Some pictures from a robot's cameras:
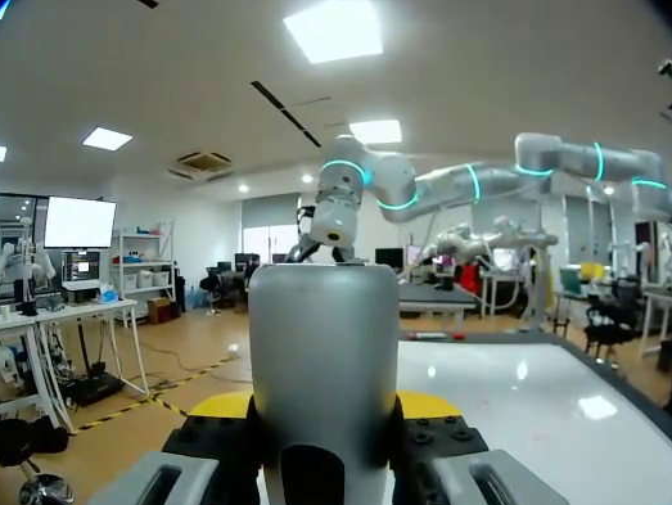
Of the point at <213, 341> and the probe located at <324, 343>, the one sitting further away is the point at <213, 341>.
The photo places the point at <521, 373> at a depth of 0.4 meters.
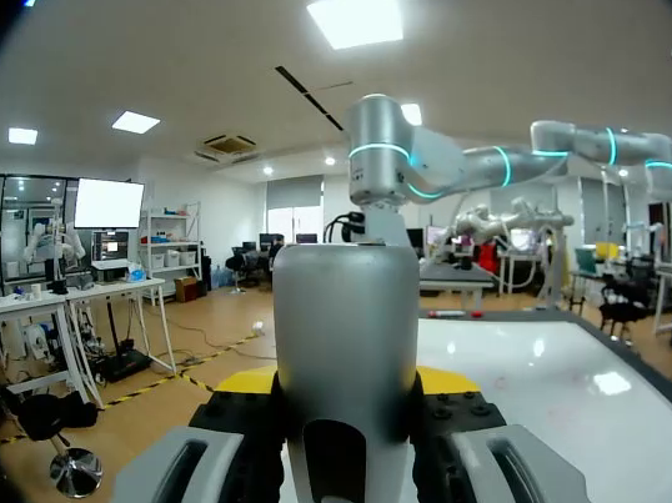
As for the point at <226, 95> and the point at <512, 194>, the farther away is the point at <512, 194>.
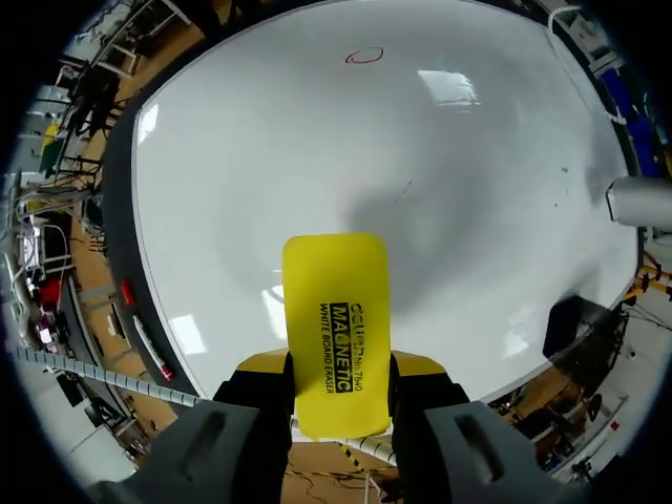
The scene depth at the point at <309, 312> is 0.1 meters.
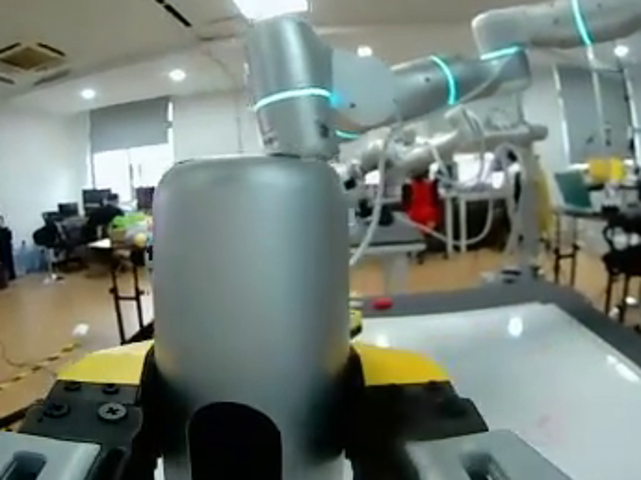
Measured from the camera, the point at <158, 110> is 5.0 meters away.
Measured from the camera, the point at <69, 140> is 5.0 meters away.
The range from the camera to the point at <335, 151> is 0.5 meters.
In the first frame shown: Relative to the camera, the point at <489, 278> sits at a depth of 4.4 meters.
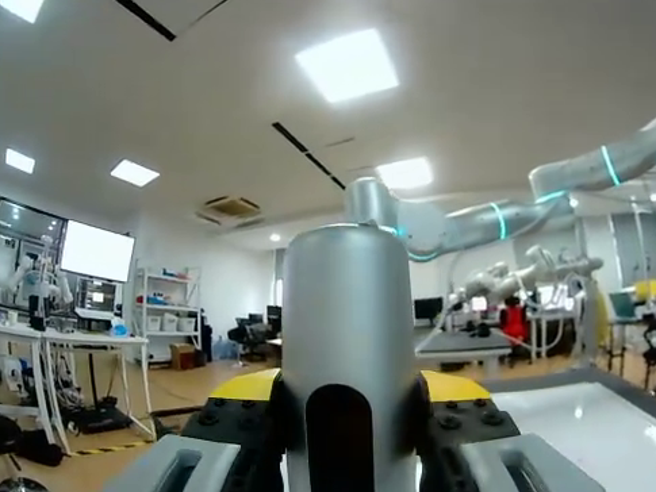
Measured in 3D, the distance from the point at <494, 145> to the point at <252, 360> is 5.4 meters.
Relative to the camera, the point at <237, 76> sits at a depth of 1.9 meters.
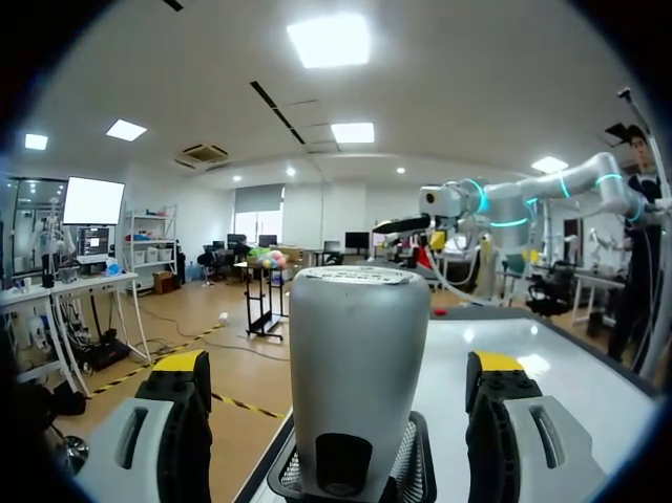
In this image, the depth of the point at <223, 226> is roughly 5.3 meters.
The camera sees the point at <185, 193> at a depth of 4.1 meters.
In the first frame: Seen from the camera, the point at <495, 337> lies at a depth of 0.7 meters.
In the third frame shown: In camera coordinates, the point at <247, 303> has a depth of 0.2 meters.
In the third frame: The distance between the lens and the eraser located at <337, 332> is 0.1 meters.
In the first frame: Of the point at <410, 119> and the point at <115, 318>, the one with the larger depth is the point at <115, 318>.
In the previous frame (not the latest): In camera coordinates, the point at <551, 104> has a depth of 1.8 meters.
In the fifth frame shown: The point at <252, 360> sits 5.2 meters from the camera.
